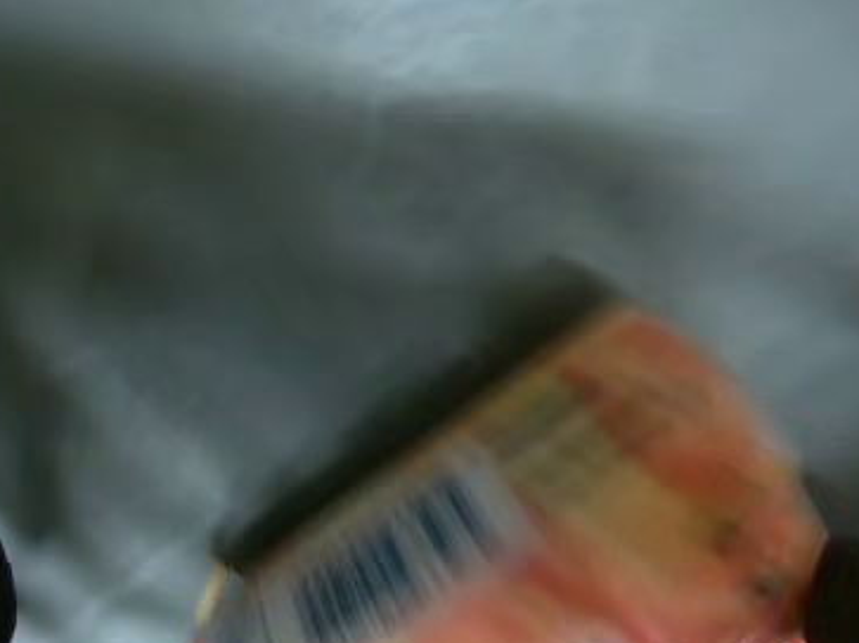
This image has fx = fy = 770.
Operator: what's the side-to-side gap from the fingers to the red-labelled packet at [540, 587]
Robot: 1.7 cm to the right
